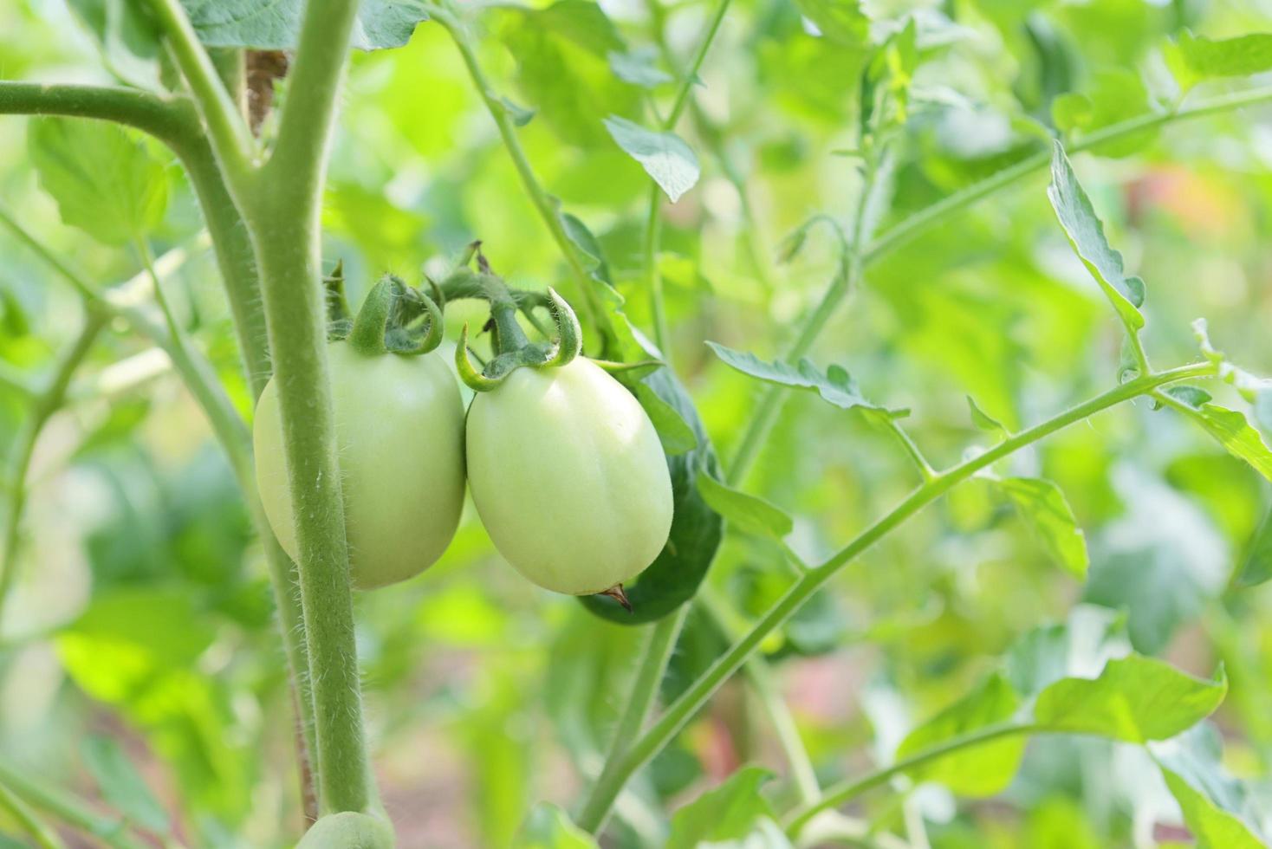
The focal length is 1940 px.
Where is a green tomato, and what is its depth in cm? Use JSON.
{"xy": [380, 462], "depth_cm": 45.3}
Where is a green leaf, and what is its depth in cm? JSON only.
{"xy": [1131, 701], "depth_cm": 54.4}
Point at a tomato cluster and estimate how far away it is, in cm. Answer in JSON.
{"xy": [505, 446], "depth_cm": 45.6}
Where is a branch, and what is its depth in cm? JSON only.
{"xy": [833, 566], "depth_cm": 51.5}
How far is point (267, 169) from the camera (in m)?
0.432
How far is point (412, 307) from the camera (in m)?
0.483
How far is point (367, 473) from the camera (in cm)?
45.3
